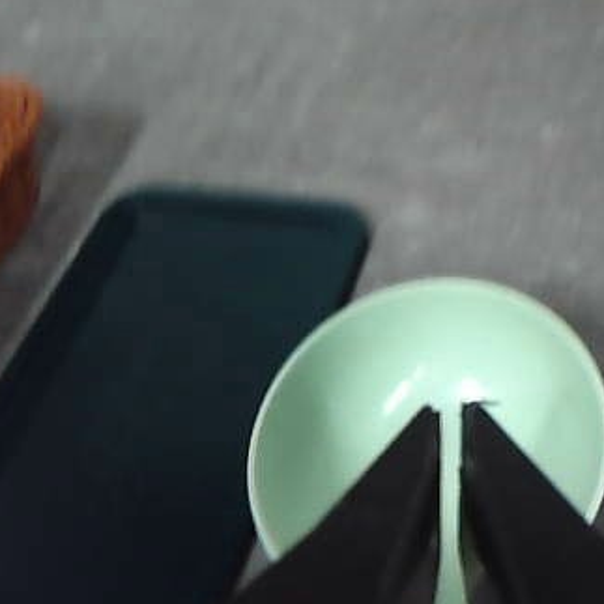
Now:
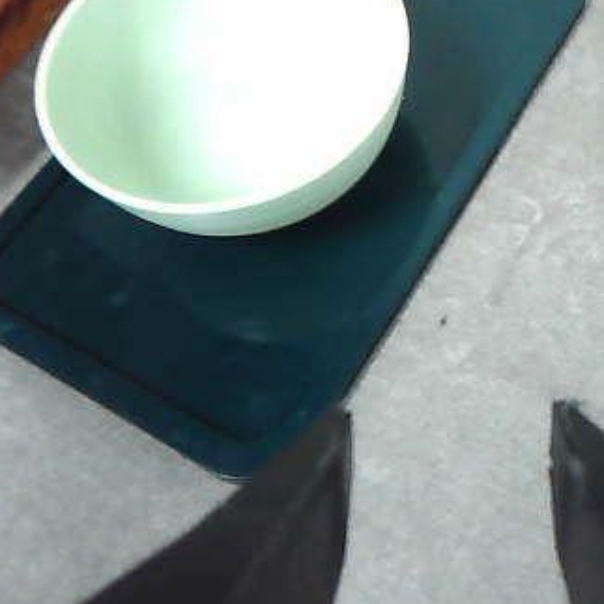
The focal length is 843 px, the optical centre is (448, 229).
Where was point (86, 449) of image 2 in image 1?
out of view
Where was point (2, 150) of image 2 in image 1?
out of view
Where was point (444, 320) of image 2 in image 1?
hidden
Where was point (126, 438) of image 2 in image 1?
out of view
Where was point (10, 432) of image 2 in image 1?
out of view
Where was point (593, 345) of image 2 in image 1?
hidden
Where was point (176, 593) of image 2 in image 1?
on the gripper
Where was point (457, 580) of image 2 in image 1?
out of view
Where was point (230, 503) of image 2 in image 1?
on the gripper
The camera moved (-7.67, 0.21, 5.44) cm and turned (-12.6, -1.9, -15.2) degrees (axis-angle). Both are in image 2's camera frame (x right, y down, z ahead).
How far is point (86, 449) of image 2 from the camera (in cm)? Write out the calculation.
Same point in image 1: out of view, so can't triangulate
Depth ≈ 30.3 cm
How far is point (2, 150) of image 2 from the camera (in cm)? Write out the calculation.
Same point in image 1: out of view, so can't triangulate
Depth ≈ 36.7 cm
